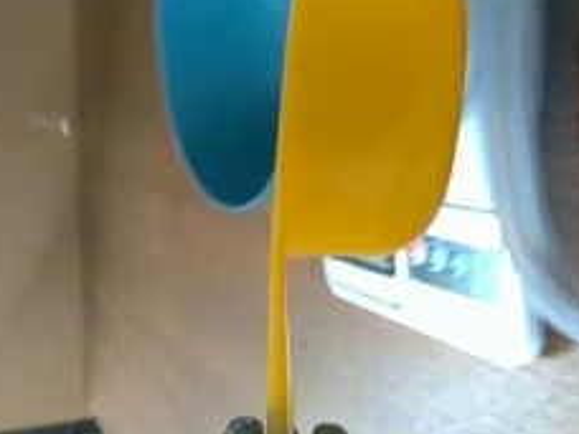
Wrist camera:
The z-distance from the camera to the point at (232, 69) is 40 centimetres.
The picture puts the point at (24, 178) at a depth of 108 centimetres.
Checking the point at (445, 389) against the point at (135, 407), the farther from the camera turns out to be the point at (135, 407).
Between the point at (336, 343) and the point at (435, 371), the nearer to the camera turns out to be the point at (435, 371).
